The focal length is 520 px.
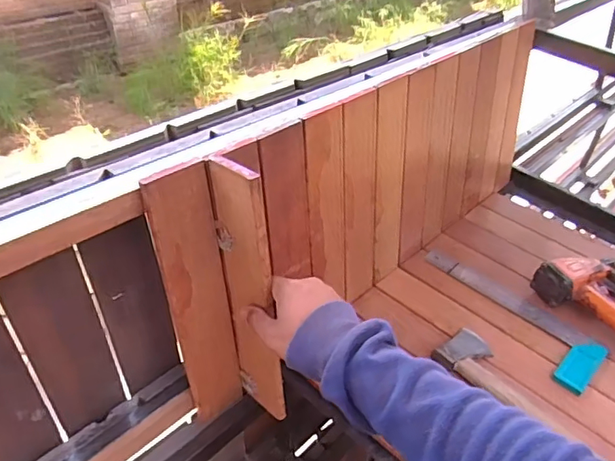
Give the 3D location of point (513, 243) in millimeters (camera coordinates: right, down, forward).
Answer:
(369, 24, 915)

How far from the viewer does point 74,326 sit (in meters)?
0.535

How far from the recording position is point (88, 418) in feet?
1.901

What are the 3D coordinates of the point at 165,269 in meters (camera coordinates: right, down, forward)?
(-0.139, 0.038, 0.509)

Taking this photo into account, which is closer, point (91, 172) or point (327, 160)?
point (91, 172)

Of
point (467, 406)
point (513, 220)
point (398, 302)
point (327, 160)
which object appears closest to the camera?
point (467, 406)

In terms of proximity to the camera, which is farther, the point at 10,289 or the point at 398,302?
the point at 398,302

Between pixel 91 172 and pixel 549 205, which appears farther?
pixel 549 205

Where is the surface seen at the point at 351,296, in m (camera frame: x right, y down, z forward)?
(0.066, 0.100, 0.773)

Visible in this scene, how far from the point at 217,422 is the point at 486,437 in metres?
0.364

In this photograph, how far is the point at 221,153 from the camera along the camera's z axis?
1.682 ft

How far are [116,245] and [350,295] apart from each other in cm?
35.7

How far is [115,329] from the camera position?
1.875ft

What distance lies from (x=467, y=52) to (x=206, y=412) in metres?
0.631

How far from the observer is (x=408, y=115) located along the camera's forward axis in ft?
2.371

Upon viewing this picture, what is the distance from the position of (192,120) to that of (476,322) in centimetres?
49.6

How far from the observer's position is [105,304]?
1.812ft

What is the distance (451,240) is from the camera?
0.916 metres

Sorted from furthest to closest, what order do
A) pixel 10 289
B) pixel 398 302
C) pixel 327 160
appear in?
1. pixel 398 302
2. pixel 327 160
3. pixel 10 289

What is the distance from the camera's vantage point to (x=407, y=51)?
30.95 inches

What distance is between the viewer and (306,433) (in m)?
0.852

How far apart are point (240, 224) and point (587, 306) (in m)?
0.568

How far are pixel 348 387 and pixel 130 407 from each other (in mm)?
294
